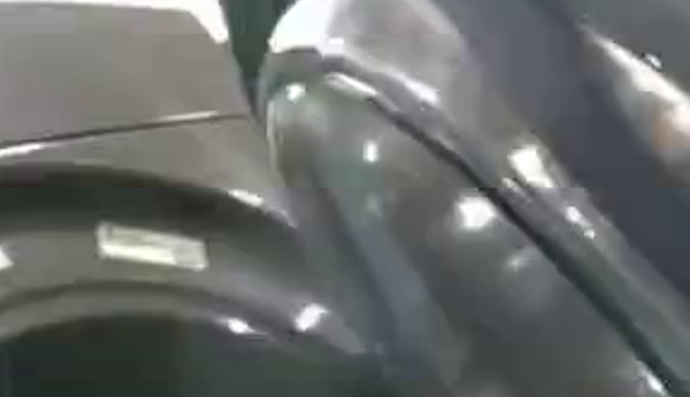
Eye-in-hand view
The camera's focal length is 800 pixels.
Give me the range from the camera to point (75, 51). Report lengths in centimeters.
That's 63.4 centimeters.
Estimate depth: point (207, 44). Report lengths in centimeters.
Approximately 78.2 centimeters.
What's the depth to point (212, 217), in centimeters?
Roughly 56.4 centimeters.
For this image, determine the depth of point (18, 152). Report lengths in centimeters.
52.3 centimeters from the camera.
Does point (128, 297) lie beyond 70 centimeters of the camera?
Nope
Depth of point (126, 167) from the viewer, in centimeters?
It's roughly 58.3 centimeters from the lens.
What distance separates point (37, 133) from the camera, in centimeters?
The camera is 54.6 centimeters from point (37, 133).
